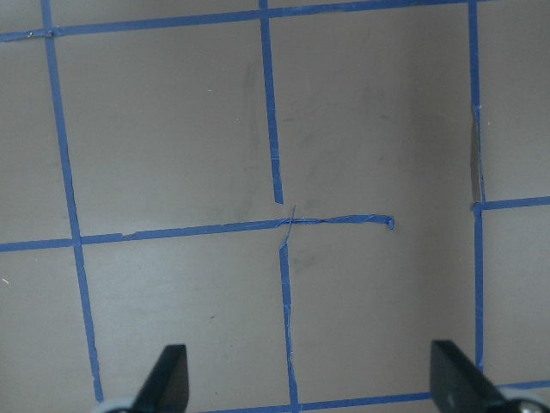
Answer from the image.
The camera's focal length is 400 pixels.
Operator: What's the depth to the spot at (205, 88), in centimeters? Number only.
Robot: 45.4
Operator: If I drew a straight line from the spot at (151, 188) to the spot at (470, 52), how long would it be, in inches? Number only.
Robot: 15.7
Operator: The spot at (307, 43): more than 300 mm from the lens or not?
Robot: yes
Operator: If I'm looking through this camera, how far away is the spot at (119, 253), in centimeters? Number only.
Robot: 47.8
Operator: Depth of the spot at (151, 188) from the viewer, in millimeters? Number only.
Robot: 468
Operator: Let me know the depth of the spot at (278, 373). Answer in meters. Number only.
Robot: 0.503
